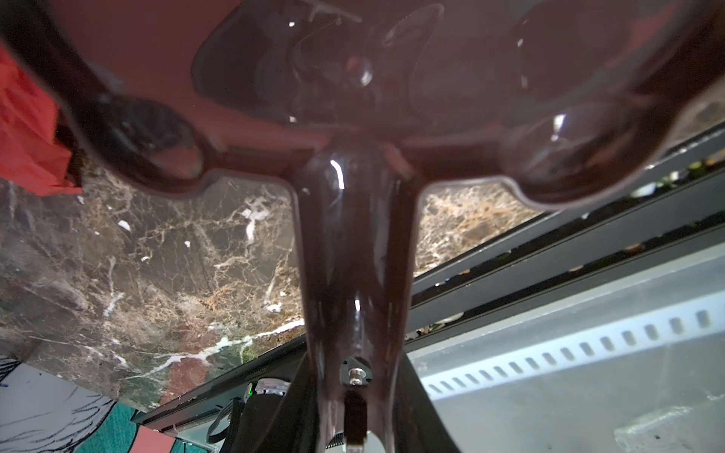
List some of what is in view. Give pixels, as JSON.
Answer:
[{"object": "dark brown dustpan", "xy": [354, 99]}, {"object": "red scrap", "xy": [27, 136]}]

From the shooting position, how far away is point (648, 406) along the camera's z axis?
7.49 inches

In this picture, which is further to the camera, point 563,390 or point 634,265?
point 563,390

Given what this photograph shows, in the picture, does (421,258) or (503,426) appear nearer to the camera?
(421,258)

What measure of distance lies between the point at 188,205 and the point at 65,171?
0.167 ft

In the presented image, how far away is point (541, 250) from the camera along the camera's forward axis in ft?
0.420

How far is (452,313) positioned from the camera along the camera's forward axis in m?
0.162

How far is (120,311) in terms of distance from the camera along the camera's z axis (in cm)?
20.5

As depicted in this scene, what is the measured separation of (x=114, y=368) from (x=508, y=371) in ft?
1.253

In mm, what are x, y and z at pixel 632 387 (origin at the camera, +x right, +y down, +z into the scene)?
(196, 111, 180)

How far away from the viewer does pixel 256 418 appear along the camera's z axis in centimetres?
20.4

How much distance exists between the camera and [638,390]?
0.180m

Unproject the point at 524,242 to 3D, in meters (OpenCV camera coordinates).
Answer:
(0.084, 0.011, 0.127)

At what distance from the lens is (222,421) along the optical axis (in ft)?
0.905

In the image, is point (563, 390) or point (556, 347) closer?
point (556, 347)

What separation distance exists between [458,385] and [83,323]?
12.81 inches

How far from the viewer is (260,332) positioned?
19.9cm

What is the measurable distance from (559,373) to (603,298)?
7.9 cm
